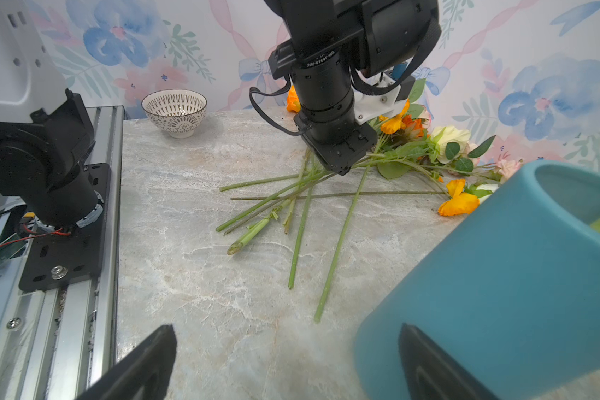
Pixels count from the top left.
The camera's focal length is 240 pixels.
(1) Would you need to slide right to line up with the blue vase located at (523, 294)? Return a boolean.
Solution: True
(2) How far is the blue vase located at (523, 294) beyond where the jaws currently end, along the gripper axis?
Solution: 1.3 cm
